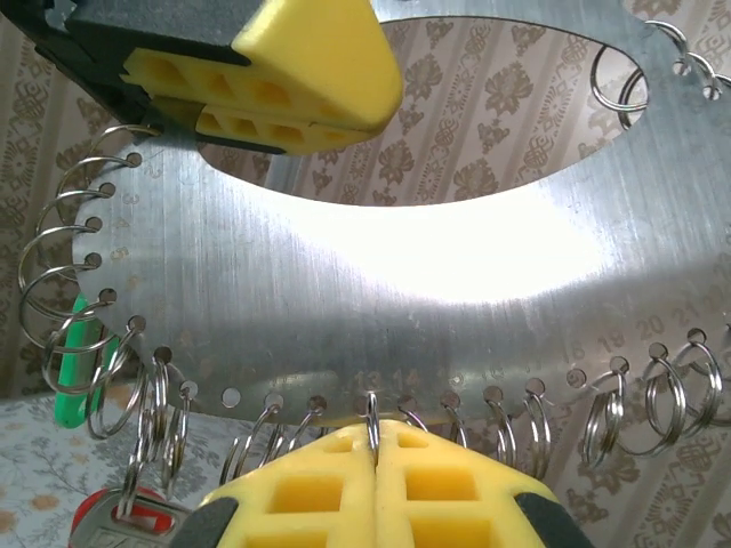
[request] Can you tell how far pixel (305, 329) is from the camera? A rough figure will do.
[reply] roughly 0.10 meters
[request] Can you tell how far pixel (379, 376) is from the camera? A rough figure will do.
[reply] roughly 0.10 meters
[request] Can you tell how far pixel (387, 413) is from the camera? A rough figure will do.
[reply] roughly 0.10 meters
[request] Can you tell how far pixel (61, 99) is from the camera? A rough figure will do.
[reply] roughly 0.54 meters
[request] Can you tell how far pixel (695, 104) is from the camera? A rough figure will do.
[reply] roughly 0.11 meters
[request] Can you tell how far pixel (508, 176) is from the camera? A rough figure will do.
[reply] roughly 0.61 meters
